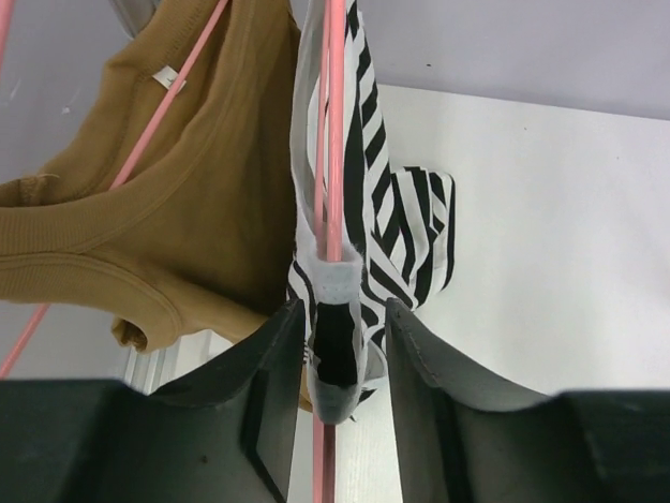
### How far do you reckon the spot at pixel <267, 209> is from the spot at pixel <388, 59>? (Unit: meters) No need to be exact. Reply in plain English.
The segment joining the spot at pixel <267, 209> and the spot at pixel <388, 59> has a length of 0.34 m.

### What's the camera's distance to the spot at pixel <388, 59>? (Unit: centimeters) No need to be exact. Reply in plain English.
The distance from the camera to the spot at pixel <388, 59> is 59 cm.

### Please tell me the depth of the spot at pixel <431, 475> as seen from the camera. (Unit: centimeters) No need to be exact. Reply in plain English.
From the lens, the spot at pixel <431, 475> is about 7 cm away.

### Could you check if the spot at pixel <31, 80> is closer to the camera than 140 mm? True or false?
False

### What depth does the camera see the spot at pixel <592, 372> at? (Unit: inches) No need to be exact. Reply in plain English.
The range from the camera to the spot at pixel <592, 372> is 21 in.

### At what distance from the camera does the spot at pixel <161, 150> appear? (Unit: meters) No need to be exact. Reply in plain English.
The spot at pixel <161, 150> lies at roughly 0.23 m from the camera.

